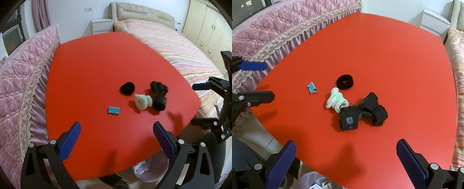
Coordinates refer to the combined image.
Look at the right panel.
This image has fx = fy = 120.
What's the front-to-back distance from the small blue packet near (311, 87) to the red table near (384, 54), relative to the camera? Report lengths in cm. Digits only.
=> 7.4
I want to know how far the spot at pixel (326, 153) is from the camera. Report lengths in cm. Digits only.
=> 18.2
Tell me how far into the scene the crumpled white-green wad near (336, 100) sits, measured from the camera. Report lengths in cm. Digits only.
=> 21.2
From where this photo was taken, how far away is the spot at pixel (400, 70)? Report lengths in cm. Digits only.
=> 29.1
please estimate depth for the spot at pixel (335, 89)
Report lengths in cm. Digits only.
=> 22.6
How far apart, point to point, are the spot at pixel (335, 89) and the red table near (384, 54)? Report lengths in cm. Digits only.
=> 20.2
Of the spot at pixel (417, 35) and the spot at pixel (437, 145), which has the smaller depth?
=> spot at pixel (437, 145)
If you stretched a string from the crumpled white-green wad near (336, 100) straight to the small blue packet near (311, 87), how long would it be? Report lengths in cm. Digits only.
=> 8.0
